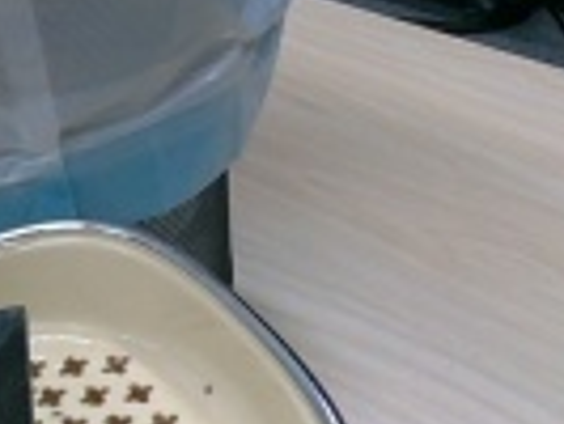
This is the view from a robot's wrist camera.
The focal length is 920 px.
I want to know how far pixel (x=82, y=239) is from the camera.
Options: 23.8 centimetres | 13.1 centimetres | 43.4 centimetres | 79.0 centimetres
23.8 centimetres
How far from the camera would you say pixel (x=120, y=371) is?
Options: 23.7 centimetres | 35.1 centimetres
23.7 centimetres
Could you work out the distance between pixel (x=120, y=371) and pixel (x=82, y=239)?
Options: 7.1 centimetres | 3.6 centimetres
3.6 centimetres
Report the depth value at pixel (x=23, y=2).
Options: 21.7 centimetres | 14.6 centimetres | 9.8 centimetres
21.7 centimetres
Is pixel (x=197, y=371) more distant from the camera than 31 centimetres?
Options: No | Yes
No
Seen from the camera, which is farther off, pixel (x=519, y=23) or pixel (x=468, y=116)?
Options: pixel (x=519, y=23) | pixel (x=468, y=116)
pixel (x=519, y=23)
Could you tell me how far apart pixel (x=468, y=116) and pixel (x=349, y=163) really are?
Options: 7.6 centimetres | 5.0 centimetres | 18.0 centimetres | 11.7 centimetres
7.6 centimetres
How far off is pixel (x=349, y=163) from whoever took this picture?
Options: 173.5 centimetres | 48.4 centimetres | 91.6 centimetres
48.4 centimetres
